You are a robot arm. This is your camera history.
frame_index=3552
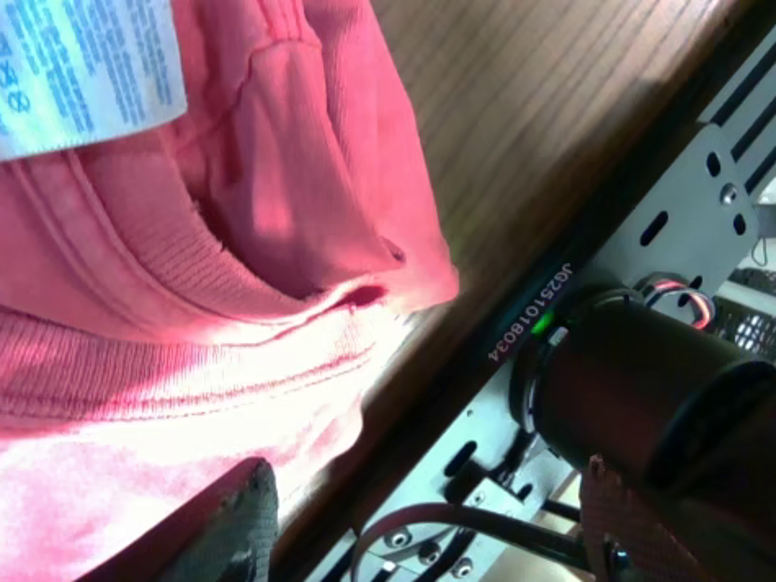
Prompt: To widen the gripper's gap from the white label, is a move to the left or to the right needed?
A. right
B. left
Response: A

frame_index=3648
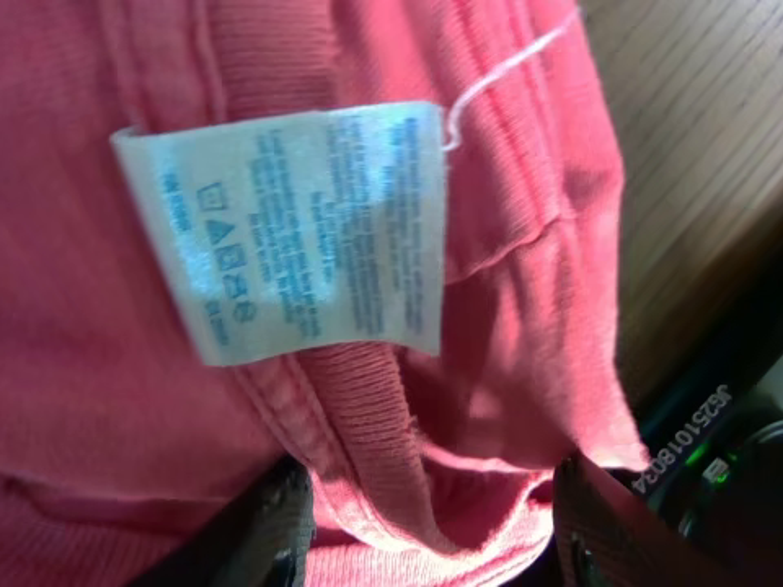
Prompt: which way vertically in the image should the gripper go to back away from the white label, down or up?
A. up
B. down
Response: B

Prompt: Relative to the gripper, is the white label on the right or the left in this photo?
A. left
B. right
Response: A

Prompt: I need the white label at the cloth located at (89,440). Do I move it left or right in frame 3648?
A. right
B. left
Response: B

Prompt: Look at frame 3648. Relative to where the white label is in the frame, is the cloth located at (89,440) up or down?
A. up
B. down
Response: B

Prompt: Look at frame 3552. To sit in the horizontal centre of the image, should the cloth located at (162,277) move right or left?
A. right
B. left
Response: A

